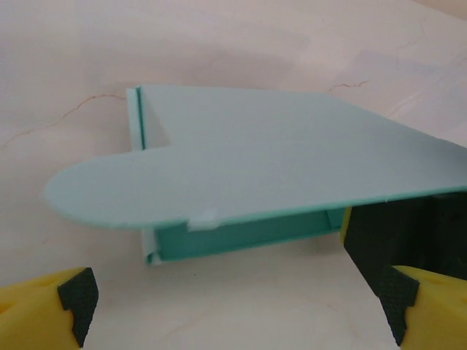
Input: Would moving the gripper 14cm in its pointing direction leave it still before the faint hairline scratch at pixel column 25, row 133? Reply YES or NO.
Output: NO
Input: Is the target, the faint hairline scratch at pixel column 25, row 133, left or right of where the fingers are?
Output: left
